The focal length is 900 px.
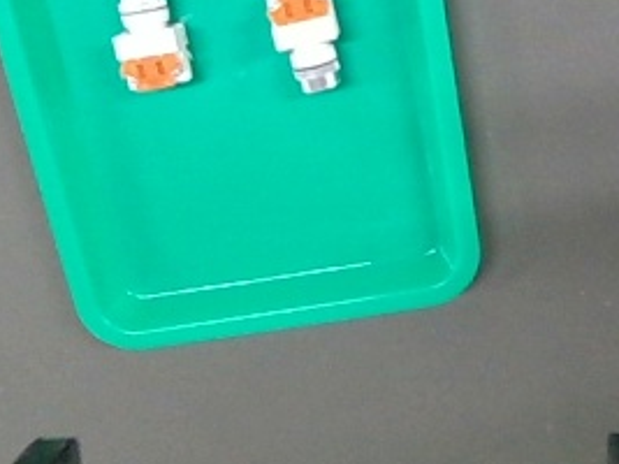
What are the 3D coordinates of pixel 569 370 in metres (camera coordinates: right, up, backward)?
(0.182, -0.096, -0.621)

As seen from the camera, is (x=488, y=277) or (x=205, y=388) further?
(x=205, y=388)

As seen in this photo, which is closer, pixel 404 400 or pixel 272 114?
pixel 272 114

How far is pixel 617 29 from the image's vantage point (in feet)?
1.745

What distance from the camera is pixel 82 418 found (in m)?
0.669

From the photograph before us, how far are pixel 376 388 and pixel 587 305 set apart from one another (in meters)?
0.158

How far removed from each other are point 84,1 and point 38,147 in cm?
9.4

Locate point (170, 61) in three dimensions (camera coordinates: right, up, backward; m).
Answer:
(-0.082, 0.102, -0.539)

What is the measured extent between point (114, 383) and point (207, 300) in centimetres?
10.0

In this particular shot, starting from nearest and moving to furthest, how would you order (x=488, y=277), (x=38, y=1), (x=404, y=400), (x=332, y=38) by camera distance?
(x=332, y=38)
(x=38, y=1)
(x=488, y=277)
(x=404, y=400)

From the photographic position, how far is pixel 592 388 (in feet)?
2.048

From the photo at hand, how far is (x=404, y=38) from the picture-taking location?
1.787 feet

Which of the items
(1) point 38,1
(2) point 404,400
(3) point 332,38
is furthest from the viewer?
(2) point 404,400

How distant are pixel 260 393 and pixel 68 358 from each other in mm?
135

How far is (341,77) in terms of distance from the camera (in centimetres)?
56.0

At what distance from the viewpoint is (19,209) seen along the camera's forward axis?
0.615m

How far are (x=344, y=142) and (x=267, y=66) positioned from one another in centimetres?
6.8

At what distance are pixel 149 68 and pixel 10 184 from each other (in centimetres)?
13.6

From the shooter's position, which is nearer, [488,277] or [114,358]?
[488,277]

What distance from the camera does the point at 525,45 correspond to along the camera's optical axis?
54.2cm

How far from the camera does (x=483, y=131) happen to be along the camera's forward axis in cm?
56.4

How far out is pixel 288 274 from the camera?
2.005ft

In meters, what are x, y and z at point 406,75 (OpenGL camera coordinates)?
(0.061, 0.098, -0.554)
